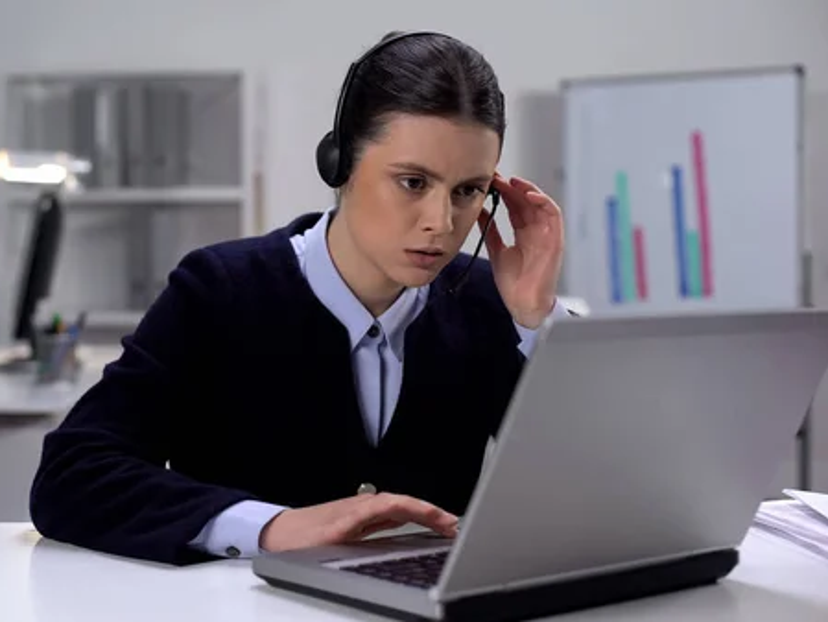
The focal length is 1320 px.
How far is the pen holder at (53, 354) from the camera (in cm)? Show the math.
Opposite edges: (56, 333), (56, 382)
Physical size ~ 12.4 cm
Size in the image = 382 - 333 = 49 px
Depth = focal length * physical size / size in the image = 1320 * 12.4 / 49 = 334.0 cm
